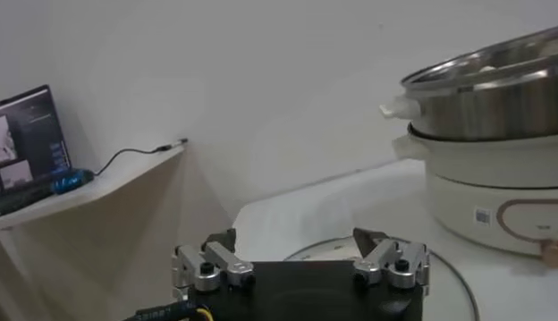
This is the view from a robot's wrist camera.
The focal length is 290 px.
Query: I need to know which is nearer the camera, pixel [148, 138] or pixel [424, 49].
Result: Pixel [424, 49]
Query: I need to know which is nearer the camera, pixel [287, 58] or pixel [436, 187].
Result: Pixel [436, 187]
Query: I need to know which is nearer the camera, pixel [406, 138] or pixel [156, 156].
Result: Pixel [406, 138]
Query: If I'm looking through this camera, how far away is pixel [494, 42]? A rough figure will do. Write numbers in words.
Result: Sixty-four centimetres
Query: Estimate the true distance between pixel [436, 187] and pixel [148, 138]. A rough figure will do. Write numbers in words.
Result: Seventy centimetres
Query: distance from pixel [156, 156] to pixel [406, 138]? A rough figure will do. Write numbers in words.
Result: Fifty-four centimetres
